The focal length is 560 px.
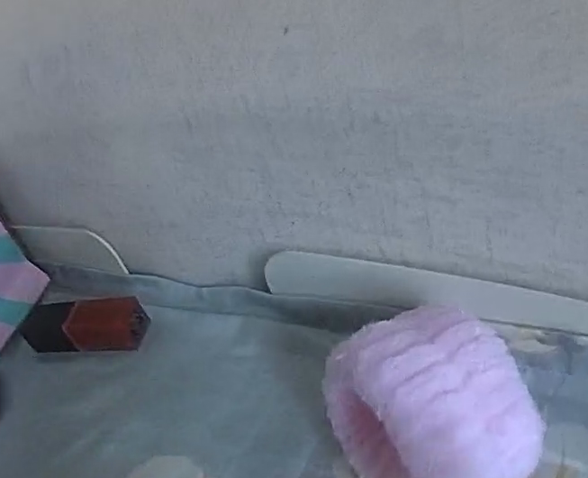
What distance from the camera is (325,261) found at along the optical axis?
0.717 ft

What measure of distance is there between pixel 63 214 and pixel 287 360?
16.6 cm

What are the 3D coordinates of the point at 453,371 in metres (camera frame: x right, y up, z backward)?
(0.046, -0.038, -0.152)

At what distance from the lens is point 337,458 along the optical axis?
7.50 inches

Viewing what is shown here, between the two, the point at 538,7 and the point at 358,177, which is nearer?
the point at 538,7

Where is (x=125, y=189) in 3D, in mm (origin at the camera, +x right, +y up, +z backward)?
(-81, 27, -260)

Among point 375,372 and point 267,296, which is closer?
point 375,372

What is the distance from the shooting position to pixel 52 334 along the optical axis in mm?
282

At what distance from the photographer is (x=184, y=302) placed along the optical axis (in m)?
0.28

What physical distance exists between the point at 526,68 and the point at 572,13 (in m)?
0.02

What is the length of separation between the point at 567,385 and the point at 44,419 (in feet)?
0.80

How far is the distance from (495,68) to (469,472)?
0.11 m

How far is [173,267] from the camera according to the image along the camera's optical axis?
0.28 meters

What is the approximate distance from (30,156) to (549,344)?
0.890ft

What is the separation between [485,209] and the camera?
17.0cm

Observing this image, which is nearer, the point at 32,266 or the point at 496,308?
the point at 496,308

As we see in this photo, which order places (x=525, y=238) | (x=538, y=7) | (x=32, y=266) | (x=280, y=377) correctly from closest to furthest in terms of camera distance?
(x=538, y=7), (x=525, y=238), (x=280, y=377), (x=32, y=266)

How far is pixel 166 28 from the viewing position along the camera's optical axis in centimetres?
18.5

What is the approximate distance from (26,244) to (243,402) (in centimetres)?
20.8

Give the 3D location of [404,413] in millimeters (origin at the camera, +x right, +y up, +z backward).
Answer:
(30, -48, -146)

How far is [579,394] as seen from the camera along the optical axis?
0.18m

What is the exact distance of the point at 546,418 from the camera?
17.3 centimetres

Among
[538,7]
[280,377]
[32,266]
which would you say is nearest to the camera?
[538,7]
